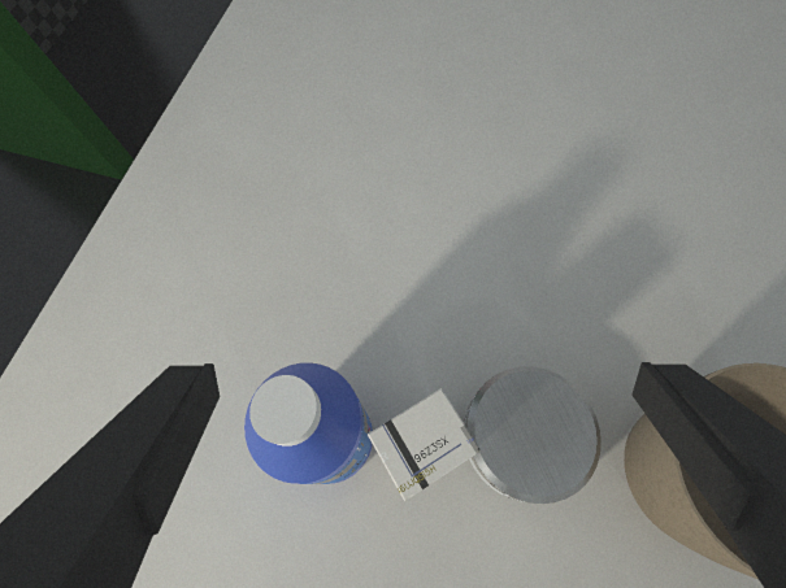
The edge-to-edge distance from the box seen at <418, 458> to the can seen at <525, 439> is 6 millimeters.
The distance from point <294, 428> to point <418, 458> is 65 millimeters.
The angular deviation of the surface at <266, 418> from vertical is 90°.
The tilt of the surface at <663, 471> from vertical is 2°.
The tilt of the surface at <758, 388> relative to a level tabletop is 85°.
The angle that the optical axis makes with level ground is 68°.
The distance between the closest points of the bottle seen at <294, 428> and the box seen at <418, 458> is 5 millimeters.
